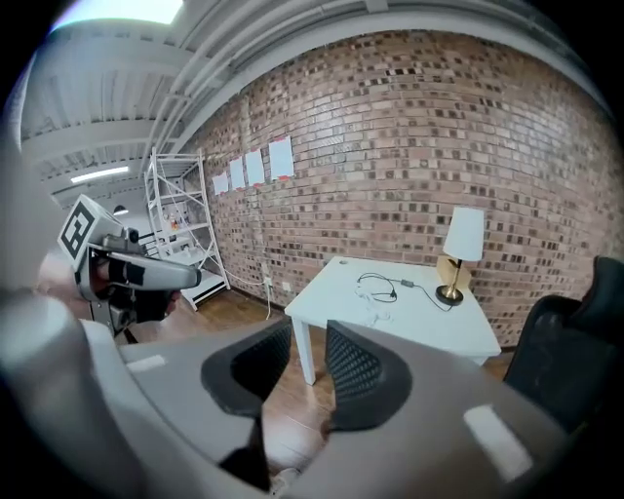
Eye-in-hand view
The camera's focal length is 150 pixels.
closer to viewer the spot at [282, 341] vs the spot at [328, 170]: The spot at [282, 341]
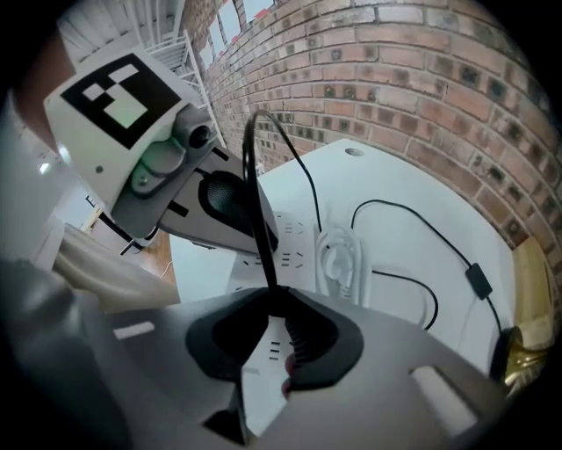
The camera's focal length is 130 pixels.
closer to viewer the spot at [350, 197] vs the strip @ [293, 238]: The strip @ [293, 238]
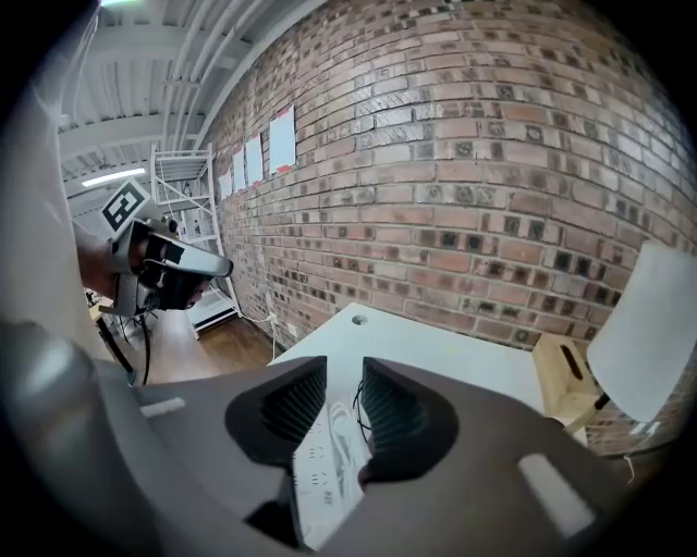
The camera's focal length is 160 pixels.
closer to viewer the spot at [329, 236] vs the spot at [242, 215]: The spot at [329, 236]
